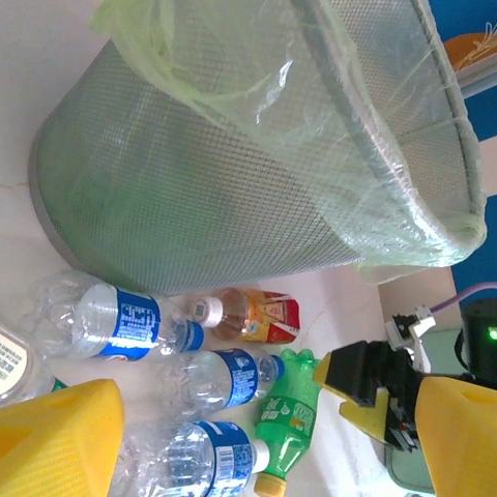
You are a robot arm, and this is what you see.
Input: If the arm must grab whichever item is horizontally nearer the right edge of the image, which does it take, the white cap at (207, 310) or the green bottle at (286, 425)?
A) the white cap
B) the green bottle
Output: B
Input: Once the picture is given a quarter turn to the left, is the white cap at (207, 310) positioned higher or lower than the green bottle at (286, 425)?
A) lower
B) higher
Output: A
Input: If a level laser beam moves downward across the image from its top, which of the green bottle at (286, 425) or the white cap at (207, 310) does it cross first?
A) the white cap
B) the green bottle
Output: A
